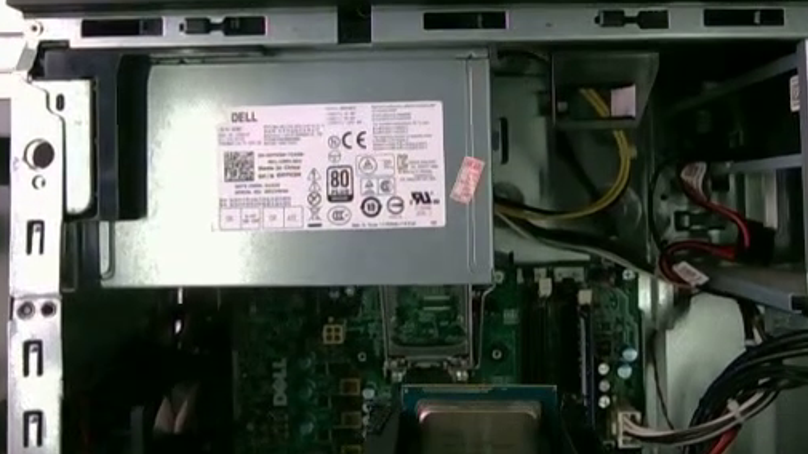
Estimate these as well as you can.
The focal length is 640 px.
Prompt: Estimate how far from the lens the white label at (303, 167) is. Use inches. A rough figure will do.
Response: The picture puts the white label at (303, 167) at a depth of 8 inches.

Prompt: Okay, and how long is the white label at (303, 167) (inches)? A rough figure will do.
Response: The overall length of the white label at (303, 167) works out to 3 inches.

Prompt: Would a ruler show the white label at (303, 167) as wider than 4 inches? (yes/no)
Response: no

